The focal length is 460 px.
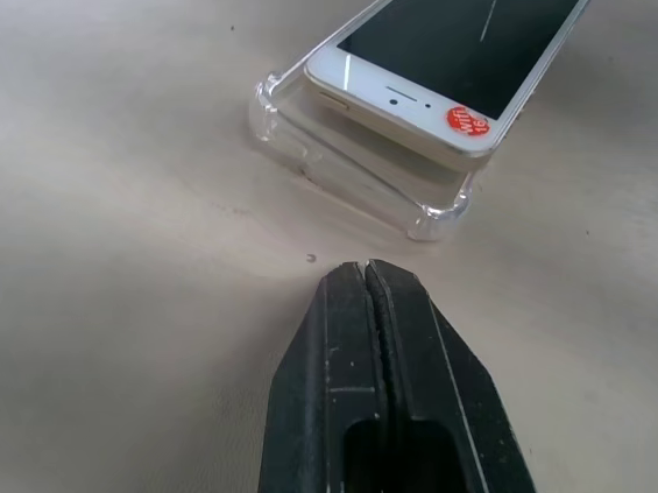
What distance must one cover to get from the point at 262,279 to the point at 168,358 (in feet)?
0.081

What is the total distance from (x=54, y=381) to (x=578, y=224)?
0.120 m

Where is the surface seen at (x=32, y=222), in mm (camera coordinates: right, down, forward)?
(-65, -5, 98)

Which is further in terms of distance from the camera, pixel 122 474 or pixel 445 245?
pixel 445 245

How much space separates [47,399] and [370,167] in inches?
3.28

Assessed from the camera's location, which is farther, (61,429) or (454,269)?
(454,269)

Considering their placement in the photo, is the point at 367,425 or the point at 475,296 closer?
the point at 367,425

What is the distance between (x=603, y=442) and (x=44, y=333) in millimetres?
108

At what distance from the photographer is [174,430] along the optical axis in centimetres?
7.8

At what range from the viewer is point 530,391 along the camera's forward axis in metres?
0.089

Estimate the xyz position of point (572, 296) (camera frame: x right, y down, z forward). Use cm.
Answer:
(5.5, 1.1, 10.3)

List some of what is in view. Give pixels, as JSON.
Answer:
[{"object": "clear plastic phone case", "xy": [354, 163]}, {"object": "white smartphone", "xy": [439, 50]}]

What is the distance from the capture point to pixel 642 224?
0.117 m

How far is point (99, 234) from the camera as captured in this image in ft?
0.324

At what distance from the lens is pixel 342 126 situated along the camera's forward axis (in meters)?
0.118

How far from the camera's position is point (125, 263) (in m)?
0.096

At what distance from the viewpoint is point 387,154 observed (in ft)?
0.383

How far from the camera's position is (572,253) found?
10.9 centimetres
